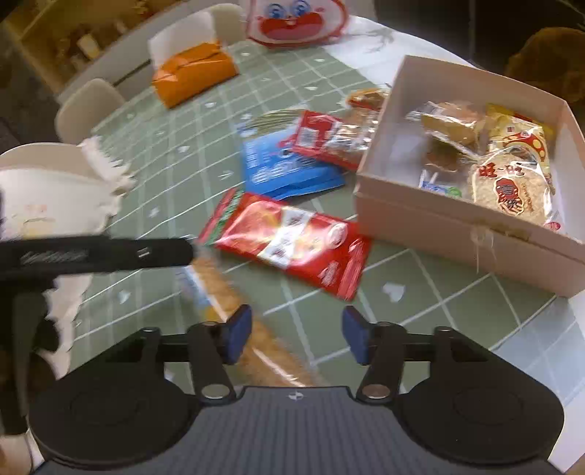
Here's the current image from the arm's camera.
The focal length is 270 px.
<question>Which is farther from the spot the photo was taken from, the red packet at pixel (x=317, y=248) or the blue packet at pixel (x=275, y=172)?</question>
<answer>The blue packet is farther.</answer>
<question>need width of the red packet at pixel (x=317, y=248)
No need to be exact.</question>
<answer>Around 5 cm across.</answer>
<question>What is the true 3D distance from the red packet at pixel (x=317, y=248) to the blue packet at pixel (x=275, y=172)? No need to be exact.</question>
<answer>It's about 9 cm.</answer>
